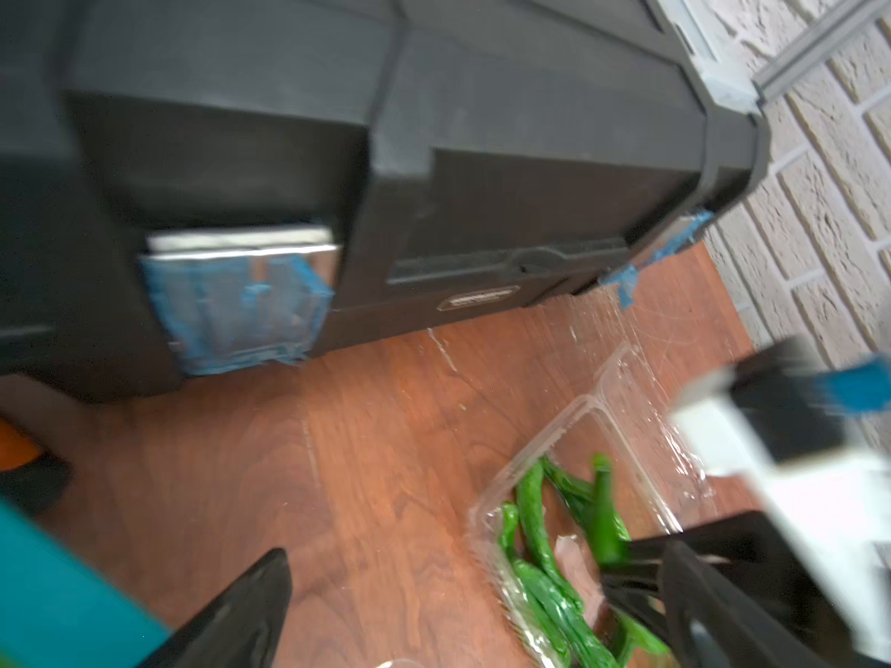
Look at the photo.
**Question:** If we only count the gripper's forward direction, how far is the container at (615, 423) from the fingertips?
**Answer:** Only counting the approach direction, the container at (615, 423) is forward of the fingertip plane by 207 mm.

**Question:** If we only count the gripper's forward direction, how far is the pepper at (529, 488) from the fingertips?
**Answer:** Only counting the approach direction, the pepper at (529, 488) is forward of the fingertip plane by 132 mm.

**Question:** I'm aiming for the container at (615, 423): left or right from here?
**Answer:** To line up with the container at (615, 423), the gripper must shift right.

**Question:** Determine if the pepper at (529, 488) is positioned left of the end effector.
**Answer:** No

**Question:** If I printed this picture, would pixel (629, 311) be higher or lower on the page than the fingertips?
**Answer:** Pixel (629, 311) is higher in the picture.

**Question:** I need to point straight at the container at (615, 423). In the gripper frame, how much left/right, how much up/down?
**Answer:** The sideways and vertical offset from the gripper's axis to the container at (615, 423) is 121 mm to the right and 125 mm down.

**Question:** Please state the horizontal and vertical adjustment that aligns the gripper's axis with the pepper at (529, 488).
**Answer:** The alignment correction needed for the pepper at (529, 488) in the tool frame is 35 mm to the right and 120 mm down.

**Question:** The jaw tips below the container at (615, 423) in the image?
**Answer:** Yes.

